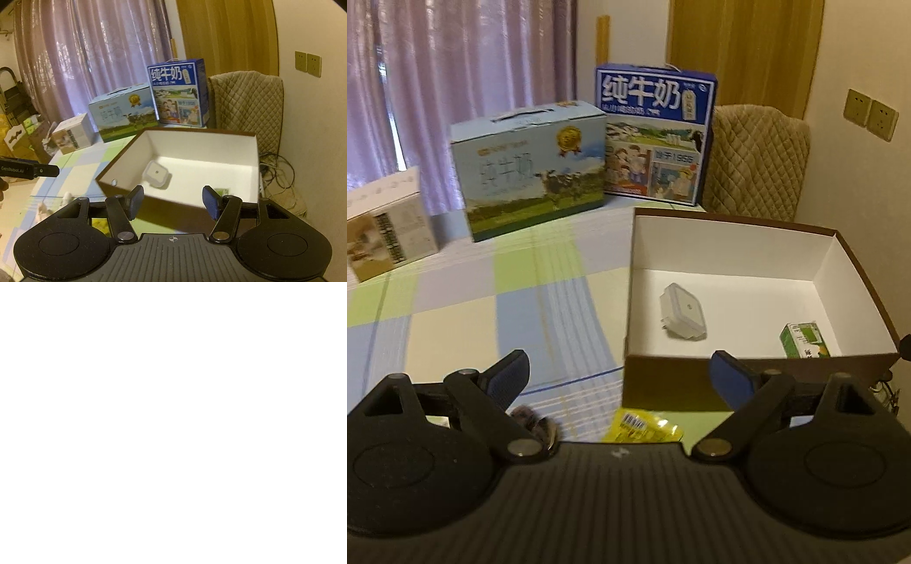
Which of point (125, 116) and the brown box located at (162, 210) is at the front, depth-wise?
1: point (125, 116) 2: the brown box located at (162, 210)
2
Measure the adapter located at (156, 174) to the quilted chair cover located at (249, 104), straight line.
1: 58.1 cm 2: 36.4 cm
1
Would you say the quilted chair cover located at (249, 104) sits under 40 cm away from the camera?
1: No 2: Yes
1
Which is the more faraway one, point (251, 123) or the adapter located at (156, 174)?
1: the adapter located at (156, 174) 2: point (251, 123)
2
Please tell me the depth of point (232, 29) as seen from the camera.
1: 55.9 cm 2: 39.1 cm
1
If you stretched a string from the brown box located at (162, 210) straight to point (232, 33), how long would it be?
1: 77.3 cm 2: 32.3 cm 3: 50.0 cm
1
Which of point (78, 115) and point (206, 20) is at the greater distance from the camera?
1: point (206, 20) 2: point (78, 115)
2
